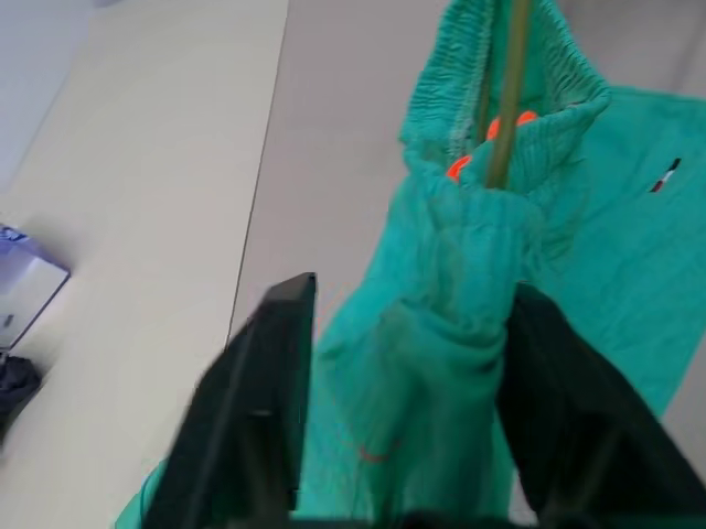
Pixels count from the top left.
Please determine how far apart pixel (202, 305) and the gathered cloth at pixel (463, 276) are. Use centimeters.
Around 29.6cm, point to point.
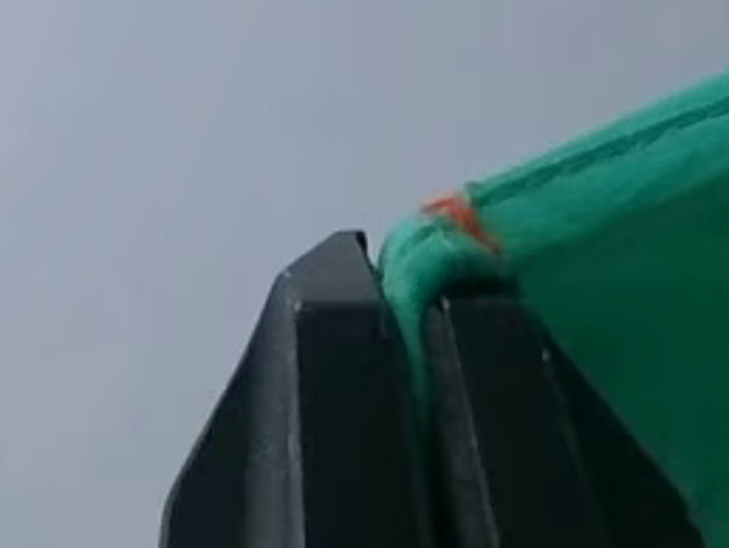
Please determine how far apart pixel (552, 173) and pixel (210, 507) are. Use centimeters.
Around 3.7cm, point to point.
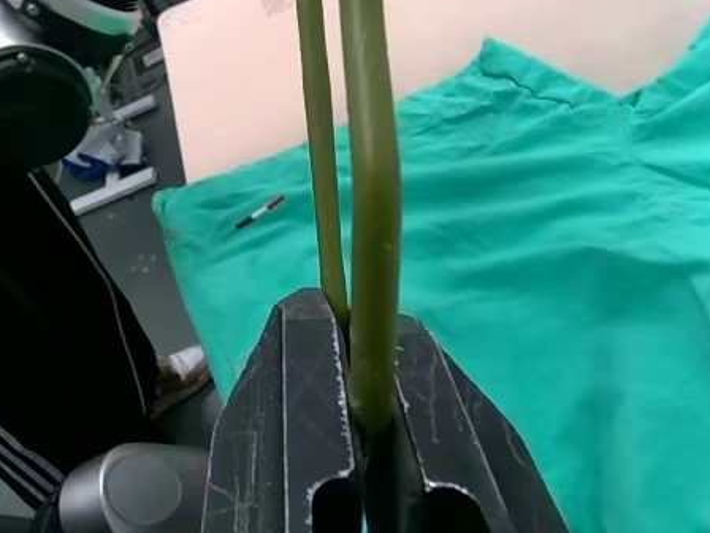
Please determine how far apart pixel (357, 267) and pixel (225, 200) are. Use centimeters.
Around 34.5cm, point to point.
